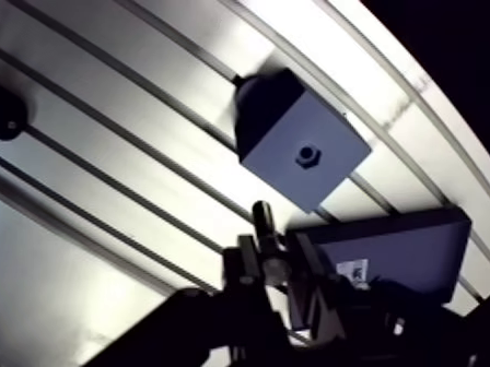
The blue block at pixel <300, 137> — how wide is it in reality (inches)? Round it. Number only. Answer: 3
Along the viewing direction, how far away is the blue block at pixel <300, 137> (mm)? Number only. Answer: 297
